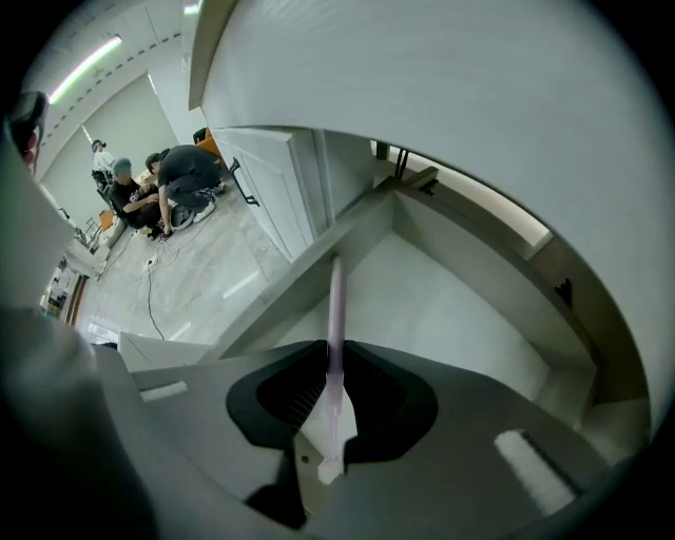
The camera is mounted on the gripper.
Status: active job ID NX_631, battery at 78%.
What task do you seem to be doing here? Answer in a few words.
Putting an item into or taking it out of a drawer.
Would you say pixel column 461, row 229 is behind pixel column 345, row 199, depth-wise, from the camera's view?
No
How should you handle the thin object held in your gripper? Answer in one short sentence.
Grip it gently but steadily so it doesn't bend, snap or slip out.
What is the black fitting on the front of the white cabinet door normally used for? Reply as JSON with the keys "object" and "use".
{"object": "handle", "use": "pulling the cabinet door open or closed"}
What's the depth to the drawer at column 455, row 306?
12.1 centimetres
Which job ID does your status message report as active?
The active job ID is NX_631.
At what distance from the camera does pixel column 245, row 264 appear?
79.2 centimetres
